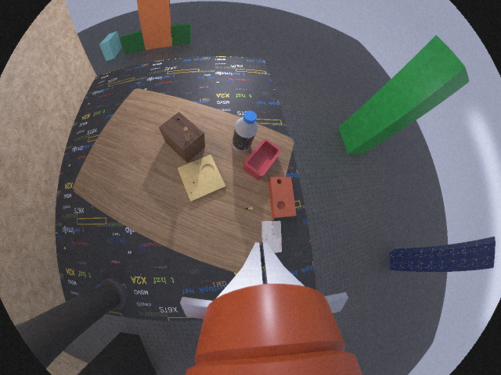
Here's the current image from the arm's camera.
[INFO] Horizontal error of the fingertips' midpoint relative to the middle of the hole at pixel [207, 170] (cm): 18.5cm
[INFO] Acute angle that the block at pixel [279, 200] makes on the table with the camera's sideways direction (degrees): 85°
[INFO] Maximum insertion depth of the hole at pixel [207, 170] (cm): 0.4cm
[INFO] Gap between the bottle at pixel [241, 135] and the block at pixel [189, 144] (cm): 7.8cm
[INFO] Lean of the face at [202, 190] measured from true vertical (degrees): 89°
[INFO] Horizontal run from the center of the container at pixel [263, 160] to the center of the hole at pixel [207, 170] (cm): 15.3cm
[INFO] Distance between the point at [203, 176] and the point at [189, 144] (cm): 9.3cm
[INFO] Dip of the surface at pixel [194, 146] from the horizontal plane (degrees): 89°
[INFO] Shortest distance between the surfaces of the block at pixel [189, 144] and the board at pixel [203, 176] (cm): 0.7cm
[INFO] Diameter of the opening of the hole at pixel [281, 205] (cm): 2.3cm
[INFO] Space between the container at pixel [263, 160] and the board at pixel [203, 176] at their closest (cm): 6.6cm
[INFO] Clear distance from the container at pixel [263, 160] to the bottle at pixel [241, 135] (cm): 1.7cm
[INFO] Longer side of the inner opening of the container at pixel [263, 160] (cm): 9.2cm
